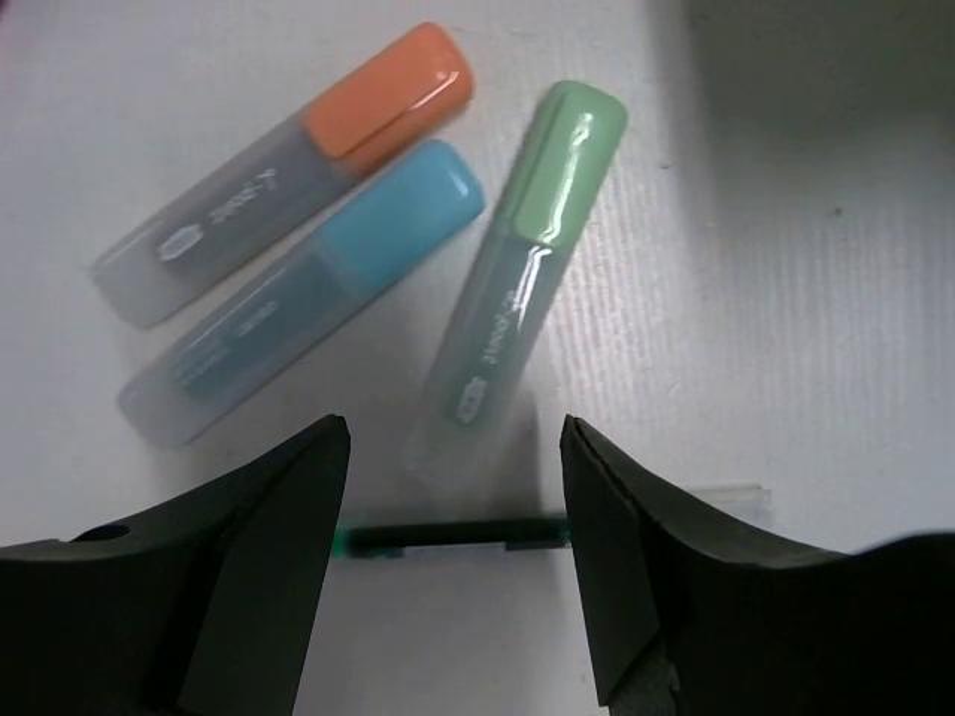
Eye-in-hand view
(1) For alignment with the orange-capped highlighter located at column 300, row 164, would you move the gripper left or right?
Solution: Left.
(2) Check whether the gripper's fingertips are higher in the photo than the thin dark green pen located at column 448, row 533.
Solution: Yep.
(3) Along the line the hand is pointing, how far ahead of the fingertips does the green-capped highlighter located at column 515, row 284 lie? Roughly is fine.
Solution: 37 mm.
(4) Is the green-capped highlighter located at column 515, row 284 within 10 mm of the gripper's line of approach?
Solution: Nope.
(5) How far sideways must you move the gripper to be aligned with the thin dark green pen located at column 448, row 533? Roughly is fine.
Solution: 3 mm to the left.
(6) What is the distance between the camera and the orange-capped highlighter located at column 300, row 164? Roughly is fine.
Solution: 155 mm.
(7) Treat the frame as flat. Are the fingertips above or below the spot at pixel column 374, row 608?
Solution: Above.
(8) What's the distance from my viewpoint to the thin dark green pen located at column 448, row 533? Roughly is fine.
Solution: 179 mm.
